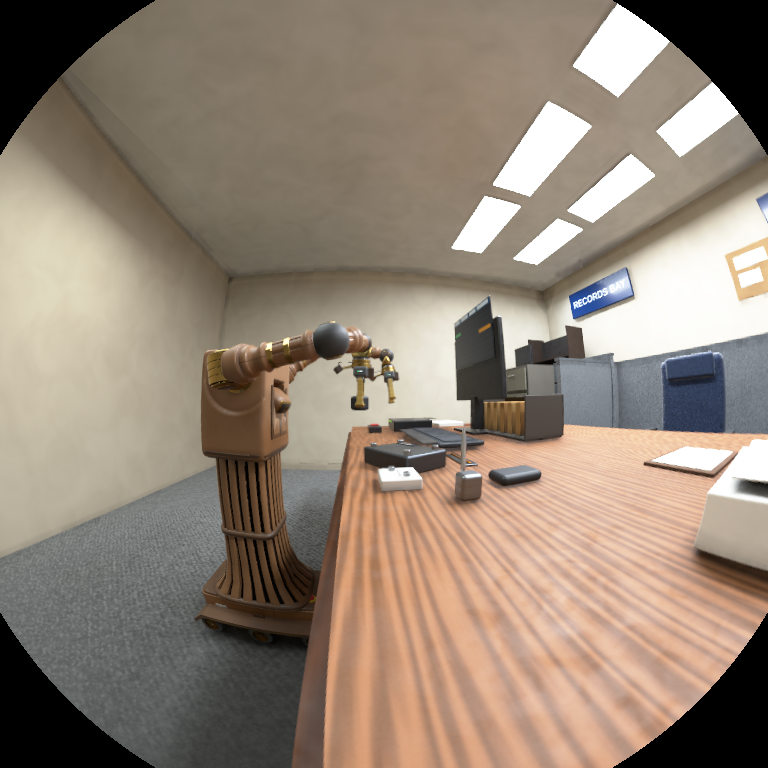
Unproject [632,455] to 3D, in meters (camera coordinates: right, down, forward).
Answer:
(0.869, 0.250, 0.632)

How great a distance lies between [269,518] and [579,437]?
1.498 meters

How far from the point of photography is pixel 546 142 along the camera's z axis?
4.166 ft

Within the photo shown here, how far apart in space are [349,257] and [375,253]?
1.276ft

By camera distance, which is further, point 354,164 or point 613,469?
point 354,164

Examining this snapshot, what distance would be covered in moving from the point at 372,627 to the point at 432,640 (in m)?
0.057

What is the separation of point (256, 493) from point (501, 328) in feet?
4.705

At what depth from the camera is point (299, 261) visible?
11.754ft

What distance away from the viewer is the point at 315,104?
1.129 m

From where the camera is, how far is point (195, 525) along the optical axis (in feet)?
5.006

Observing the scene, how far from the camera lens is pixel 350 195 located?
2.264 metres

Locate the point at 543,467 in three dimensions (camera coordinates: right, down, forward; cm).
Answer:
(49.4, 25.9, 70.7)

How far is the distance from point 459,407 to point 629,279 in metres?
3.212

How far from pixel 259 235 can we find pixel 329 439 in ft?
9.714

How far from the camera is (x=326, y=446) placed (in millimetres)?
3777

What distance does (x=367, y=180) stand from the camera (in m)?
2.052

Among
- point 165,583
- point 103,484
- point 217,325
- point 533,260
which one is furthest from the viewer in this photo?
point 217,325

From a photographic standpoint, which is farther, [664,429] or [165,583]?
[664,429]

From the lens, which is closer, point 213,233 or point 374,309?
point 213,233

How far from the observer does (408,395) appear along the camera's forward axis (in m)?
3.957

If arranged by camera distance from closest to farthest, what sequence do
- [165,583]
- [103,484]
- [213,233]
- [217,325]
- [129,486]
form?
[165,583] → [103,484] → [129,486] → [213,233] → [217,325]

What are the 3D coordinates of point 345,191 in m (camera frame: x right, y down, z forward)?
(-0.385, -1.924, 2.197)

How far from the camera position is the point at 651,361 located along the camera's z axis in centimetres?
186.9
